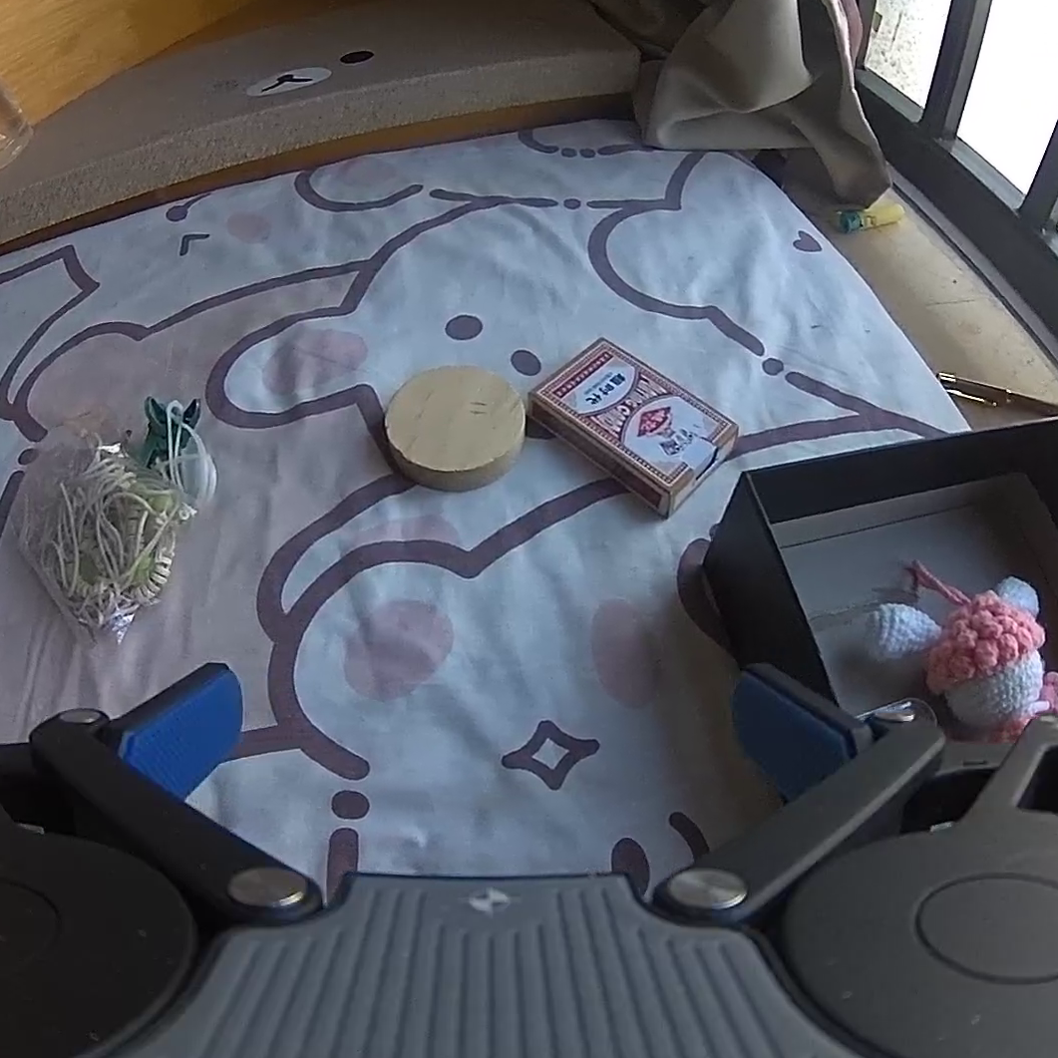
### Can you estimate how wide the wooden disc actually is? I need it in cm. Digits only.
6.4

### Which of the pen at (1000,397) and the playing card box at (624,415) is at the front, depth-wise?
playing card box

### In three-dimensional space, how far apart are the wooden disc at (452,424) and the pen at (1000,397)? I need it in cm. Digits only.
39.4

